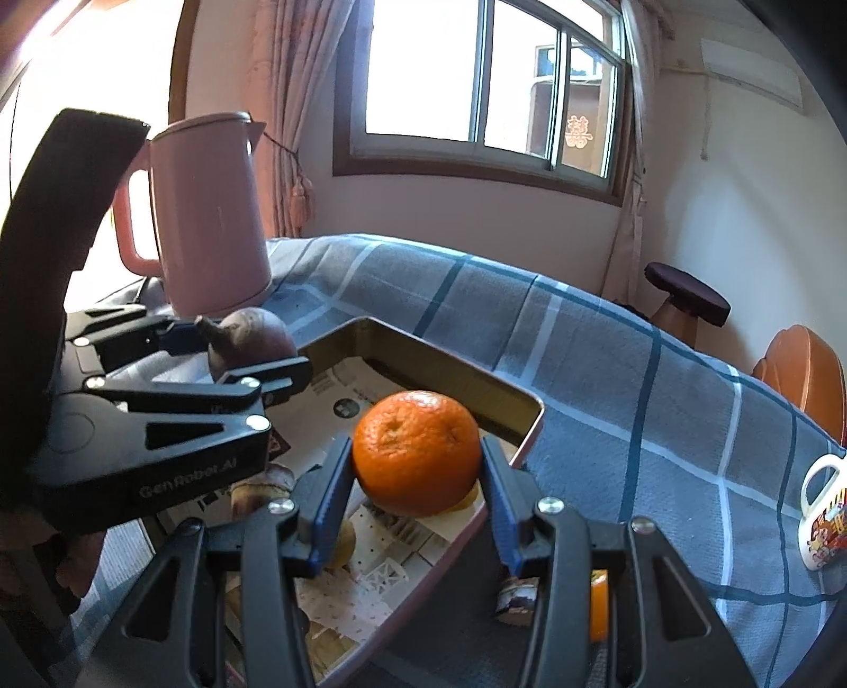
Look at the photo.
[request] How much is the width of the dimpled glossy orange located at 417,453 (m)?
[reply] 0.044 metres.
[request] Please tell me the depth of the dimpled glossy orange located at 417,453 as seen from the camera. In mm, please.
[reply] 96 millimetres.
